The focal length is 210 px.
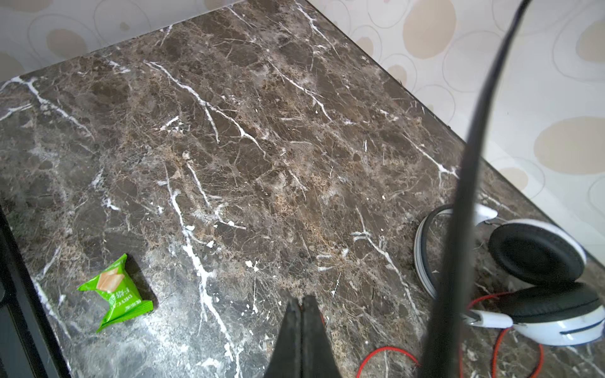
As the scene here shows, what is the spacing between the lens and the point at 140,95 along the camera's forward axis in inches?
15.39

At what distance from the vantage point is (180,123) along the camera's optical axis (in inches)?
14.98

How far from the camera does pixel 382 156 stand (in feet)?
1.371

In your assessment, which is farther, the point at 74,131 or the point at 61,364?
the point at 74,131

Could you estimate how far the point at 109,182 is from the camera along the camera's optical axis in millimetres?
325

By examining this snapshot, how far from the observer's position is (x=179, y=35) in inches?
18.20

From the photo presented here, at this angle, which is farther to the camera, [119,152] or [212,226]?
[119,152]

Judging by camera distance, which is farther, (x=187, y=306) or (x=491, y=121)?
(x=491, y=121)

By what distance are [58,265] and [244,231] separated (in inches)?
9.40

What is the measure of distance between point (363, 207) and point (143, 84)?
0.462m

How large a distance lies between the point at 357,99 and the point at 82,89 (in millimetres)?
522

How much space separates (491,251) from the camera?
0.365 m

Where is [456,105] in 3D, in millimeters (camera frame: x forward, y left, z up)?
(472, -344, 168)

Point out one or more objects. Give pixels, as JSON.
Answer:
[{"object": "red cable", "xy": [386, 348]}]

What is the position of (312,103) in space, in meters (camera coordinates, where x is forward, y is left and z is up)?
(0.444, -0.021, 0.163)

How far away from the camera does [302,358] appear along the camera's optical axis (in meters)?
0.063

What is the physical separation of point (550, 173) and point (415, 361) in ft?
1.411

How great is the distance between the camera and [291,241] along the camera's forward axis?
0.330 metres
